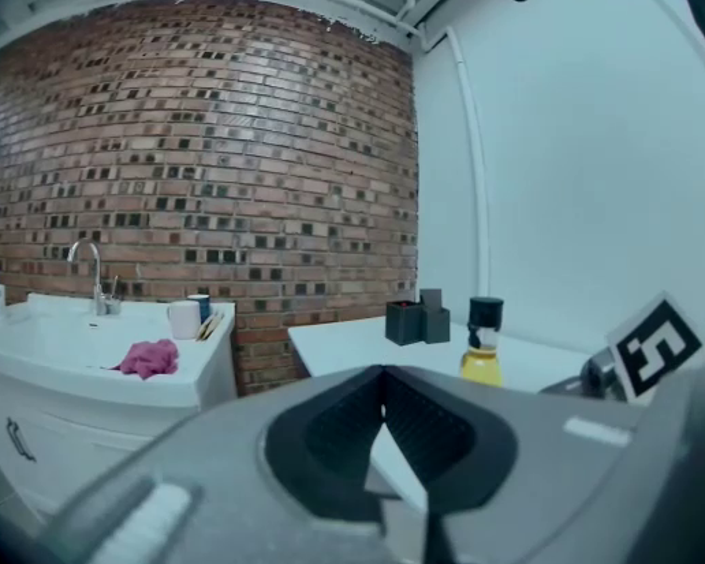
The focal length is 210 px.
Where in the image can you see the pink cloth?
[150,359]

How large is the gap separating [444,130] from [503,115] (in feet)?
1.032

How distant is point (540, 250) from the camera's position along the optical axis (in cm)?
48.0

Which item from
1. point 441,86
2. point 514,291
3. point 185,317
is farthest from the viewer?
point 441,86

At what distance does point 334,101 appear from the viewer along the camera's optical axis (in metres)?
0.750

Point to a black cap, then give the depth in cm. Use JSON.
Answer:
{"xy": [485, 313], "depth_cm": 16.6}

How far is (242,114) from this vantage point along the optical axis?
618 millimetres

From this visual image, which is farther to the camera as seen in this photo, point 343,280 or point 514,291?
point 343,280

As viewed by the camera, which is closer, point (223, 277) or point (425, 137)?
point (223, 277)

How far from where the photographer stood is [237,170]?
0.653 metres

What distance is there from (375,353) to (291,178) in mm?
694

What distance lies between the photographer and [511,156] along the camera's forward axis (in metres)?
0.518

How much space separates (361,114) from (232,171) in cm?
65.0

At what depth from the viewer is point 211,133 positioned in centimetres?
58.7

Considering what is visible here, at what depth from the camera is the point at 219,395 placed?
1.489 ft

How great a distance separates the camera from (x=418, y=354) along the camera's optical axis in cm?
50.7

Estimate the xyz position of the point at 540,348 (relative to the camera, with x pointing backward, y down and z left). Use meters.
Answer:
(-0.439, 0.205, -0.524)

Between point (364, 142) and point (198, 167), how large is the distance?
70.1cm

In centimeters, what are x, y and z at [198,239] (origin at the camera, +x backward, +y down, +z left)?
(-63.5, -13.8, 54.3)
